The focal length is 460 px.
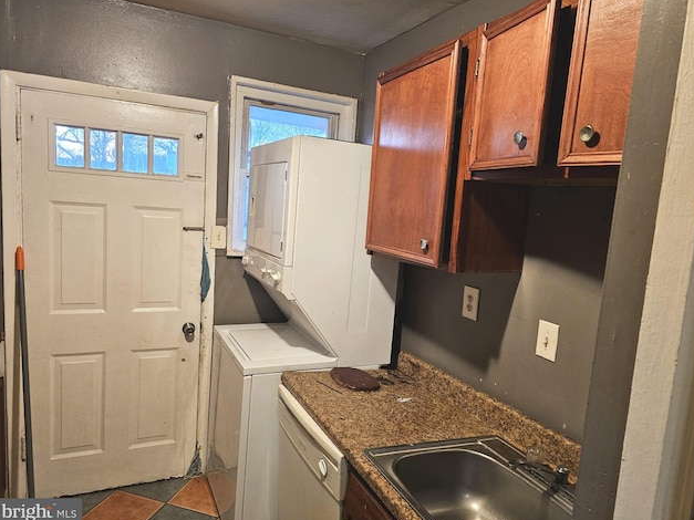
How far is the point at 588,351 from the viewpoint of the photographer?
1354 millimetres

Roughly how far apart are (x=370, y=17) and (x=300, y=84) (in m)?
0.56

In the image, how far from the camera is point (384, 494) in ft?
3.94

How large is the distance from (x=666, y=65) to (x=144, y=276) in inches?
91.8

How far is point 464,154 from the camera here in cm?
144

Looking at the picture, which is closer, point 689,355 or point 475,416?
point 689,355

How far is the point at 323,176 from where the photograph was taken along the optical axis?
1.93 m

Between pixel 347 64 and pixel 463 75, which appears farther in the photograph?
pixel 347 64

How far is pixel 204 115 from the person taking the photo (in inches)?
93.4

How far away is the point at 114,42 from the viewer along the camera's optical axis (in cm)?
218

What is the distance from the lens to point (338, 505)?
56.6 inches

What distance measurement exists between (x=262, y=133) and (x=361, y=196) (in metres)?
0.89

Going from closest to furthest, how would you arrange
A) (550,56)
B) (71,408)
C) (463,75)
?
(550,56), (463,75), (71,408)

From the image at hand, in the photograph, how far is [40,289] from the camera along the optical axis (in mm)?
2188

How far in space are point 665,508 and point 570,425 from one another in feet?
3.19

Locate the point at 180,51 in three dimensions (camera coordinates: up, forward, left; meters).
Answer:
(1.03, 2.30, 0.82)

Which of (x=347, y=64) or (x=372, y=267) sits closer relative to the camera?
(x=372, y=267)

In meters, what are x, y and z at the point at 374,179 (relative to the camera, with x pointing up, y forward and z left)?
(0.33, 1.93, -0.12)

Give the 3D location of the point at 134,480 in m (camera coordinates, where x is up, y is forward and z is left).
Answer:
(-1.18, 2.48, 1.14)

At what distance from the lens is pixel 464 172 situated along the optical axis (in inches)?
56.8

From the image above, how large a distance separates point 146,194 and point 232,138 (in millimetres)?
522

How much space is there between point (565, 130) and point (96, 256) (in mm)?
2121

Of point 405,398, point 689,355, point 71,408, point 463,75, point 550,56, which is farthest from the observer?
point 71,408
